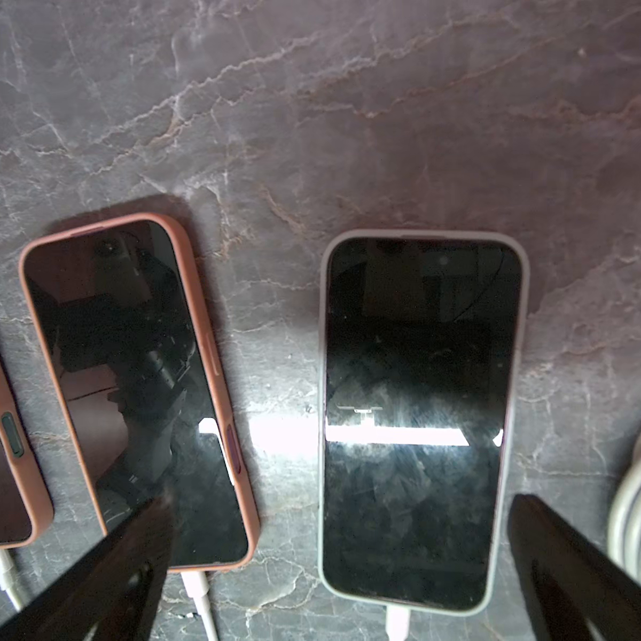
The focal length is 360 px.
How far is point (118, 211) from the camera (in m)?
0.153
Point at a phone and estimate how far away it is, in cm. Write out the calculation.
Location: (108, 276)
Endpoints: (96, 223), (183, 569)
Span in pixels = sqrt((183 - 96)^2 + (569 - 223)^2) = 357 px
Physical span: about 15.4 cm
Depth = focal length * physical span / span in pixels = 360 * 15.4 / 357 = 15.5 cm
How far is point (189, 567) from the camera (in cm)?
17.4
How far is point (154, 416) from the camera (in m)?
0.161
